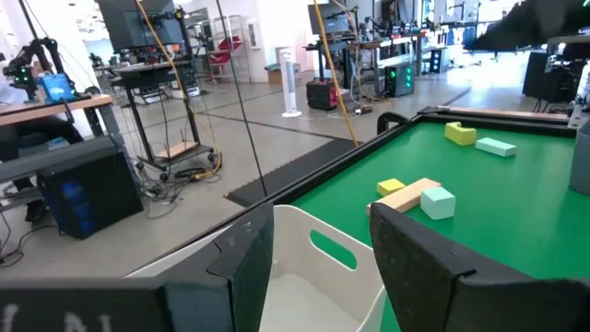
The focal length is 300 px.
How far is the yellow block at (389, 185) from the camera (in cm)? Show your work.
True span ≈ 3.6 cm
Edges: (377, 191), (399, 181)
Span in pixels = √((399 − 377)² + (191 − 181)²) = 24 px
Depth = focal length × true span ÷ span in pixels = 300 × 3.6 ÷ 24 = 45.0 cm
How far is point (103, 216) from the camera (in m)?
2.067
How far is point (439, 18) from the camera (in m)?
5.179
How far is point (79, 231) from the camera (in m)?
1.979
